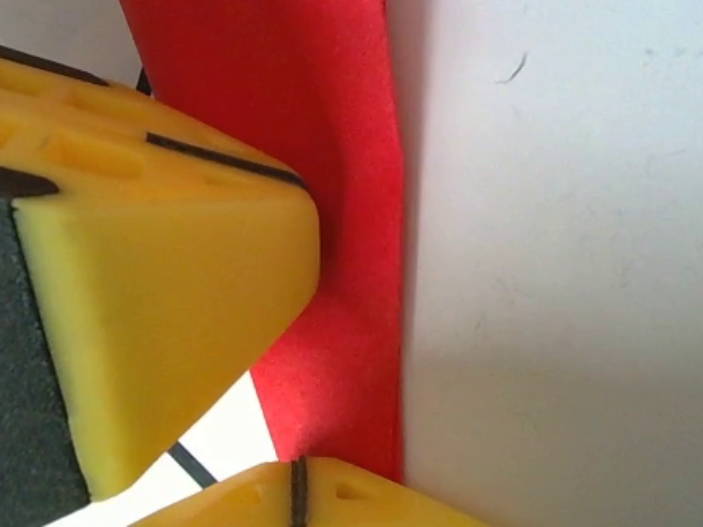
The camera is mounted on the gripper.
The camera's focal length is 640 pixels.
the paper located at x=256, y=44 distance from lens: 9 centimetres
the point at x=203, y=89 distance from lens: 10 centimetres
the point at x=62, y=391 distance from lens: 6 centimetres
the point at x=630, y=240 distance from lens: 7 centimetres
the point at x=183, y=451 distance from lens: 11 centimetres
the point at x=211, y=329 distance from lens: 7 centimetres
